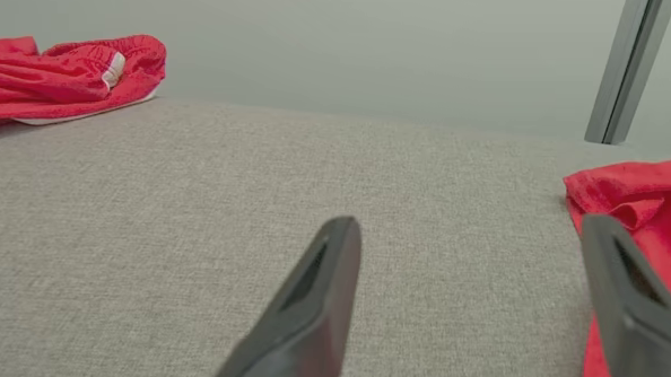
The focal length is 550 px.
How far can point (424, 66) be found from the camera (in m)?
0.714

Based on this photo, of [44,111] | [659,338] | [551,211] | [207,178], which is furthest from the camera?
[44,111]

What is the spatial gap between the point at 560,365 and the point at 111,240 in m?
0.217

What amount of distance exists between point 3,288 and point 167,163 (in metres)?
0.119

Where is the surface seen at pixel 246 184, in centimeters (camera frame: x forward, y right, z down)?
(34.5, -4.9, -0.2)

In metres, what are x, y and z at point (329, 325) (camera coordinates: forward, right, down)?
(0.085, -0.001, 0.020)

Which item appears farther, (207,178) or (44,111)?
(44,111)

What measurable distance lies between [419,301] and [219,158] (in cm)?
17.6

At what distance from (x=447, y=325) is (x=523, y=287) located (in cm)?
4.9

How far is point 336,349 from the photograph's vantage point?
8.8cm

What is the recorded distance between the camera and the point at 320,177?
0.355 metres

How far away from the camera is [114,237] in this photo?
29.9 centimetres

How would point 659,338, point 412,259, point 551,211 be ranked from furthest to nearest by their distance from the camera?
1. point 551,211
2. point 412,259
3. point 659,338

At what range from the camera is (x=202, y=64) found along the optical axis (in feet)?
2.478

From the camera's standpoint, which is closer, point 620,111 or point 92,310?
point 92,310

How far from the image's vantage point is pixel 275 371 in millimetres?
74

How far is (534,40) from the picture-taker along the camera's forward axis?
0.674m

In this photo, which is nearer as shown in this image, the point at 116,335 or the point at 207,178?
the point at 116,335

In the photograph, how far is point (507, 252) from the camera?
28.6 cm

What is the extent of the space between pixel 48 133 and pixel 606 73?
612mm

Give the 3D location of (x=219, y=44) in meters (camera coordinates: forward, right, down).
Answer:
(0.738, -0.136, -0.176)

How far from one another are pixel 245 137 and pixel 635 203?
0.861ft

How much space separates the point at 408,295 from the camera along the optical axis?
0.259 meters
